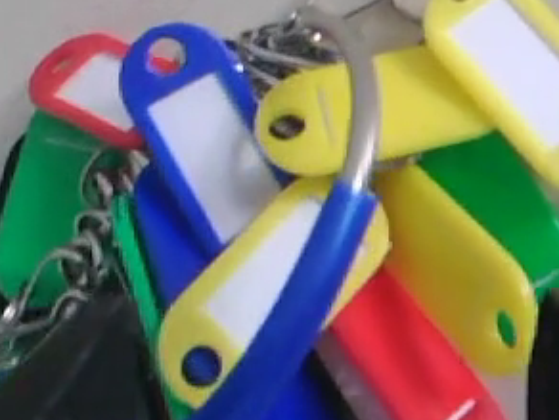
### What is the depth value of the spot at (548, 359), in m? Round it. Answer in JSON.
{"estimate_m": 0.10}

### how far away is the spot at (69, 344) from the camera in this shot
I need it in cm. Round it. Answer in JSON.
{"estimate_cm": 10}

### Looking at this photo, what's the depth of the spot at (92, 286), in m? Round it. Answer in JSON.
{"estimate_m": 0.19}

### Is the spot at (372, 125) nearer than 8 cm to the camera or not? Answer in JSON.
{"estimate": false}

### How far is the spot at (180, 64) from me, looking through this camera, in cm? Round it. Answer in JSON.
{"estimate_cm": 18}

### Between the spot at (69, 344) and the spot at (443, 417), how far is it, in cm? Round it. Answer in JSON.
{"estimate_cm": 8}

